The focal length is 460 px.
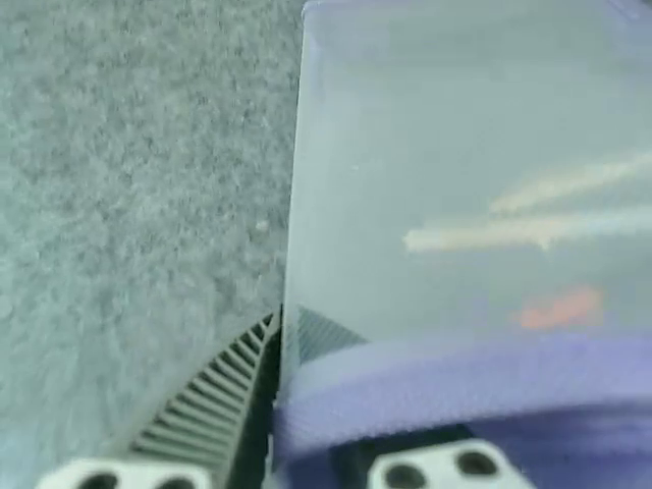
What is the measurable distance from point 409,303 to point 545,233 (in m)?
0.069

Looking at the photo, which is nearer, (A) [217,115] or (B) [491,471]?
(B) [491,471]

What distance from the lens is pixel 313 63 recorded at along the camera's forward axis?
9.28 inches

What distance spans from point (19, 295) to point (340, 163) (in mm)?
180

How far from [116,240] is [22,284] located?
0.055m

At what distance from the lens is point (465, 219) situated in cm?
21.4

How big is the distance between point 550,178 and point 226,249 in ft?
0.533

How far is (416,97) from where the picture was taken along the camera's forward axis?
0.223 meters

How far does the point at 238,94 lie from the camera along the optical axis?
0.241 metres

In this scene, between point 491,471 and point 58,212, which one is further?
point 58,212

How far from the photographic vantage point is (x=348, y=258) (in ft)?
0.703

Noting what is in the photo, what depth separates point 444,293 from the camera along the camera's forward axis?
211 mm

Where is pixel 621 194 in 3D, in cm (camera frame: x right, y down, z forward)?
(14.3, -2.4, 22.2)

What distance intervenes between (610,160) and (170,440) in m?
0.232

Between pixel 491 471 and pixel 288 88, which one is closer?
pixel 491 471

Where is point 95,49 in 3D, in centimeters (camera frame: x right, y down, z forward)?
(-12.3, -10.5, 24.8)

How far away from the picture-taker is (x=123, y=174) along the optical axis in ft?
0.793

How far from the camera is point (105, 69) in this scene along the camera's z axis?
24.7 centimetres

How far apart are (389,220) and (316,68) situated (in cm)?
8.7

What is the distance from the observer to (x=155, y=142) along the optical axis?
24.2cm

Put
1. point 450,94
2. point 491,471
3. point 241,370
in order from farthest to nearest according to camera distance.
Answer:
point 450,94
point 241,370
point 491,471

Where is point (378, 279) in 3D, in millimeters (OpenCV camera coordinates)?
(25, 16, 213)

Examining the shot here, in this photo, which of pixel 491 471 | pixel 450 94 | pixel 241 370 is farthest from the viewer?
pixel 450 94
